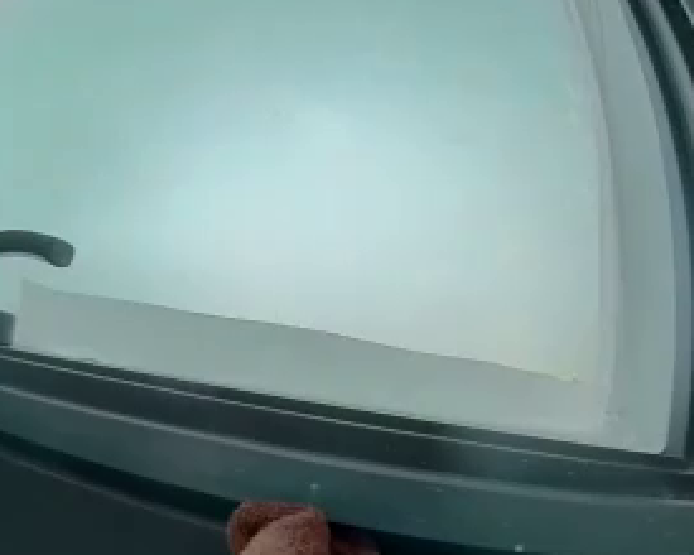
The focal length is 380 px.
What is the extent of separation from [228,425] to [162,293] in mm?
113

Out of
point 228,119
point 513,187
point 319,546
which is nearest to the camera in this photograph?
point 319,546

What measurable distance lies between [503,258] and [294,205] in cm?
10.9

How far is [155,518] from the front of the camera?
9.3 cm

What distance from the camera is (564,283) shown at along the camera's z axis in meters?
0.184

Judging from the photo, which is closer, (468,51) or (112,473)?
(112,473)

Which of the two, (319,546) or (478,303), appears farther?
(478,303)

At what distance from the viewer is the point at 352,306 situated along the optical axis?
0.185 meters

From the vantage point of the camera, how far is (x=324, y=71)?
23.7 centimetres

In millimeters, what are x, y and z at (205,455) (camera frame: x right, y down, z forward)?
(-36, 44, 86)

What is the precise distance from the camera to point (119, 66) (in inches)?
10.29

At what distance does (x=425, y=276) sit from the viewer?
7.43 inches

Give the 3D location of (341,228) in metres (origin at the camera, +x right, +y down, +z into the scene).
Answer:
(-0.002, -0.025, 0.199)

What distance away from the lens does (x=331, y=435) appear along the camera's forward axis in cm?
10.5

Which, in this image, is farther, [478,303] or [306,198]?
[306,198]

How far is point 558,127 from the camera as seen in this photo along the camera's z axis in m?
0.216

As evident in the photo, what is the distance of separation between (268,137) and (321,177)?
0.043 m

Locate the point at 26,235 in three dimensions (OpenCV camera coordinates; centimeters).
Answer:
(-16.0, -3.0, 16.0)

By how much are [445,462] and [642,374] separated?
11.3 cm

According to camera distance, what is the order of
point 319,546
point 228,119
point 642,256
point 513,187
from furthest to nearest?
point 228,119 → point 513,187 → point 642,256 → point 319,546

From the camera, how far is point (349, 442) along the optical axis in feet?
0.340

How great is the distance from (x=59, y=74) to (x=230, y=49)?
16.5cm

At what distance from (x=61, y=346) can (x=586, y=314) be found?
11.29 inches
